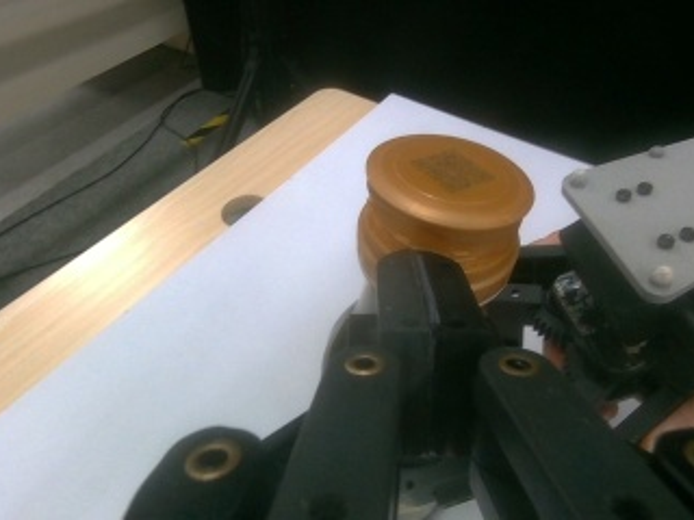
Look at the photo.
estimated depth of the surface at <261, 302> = 0.4 metres
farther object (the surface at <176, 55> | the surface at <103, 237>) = the surface at <176, 55>
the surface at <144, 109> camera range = 1.8 metres
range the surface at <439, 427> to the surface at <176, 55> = 2.3 metres
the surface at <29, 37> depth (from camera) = 1.3 metres
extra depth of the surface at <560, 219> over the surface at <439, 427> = 0.4 metres
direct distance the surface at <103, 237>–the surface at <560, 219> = 1.3 metres
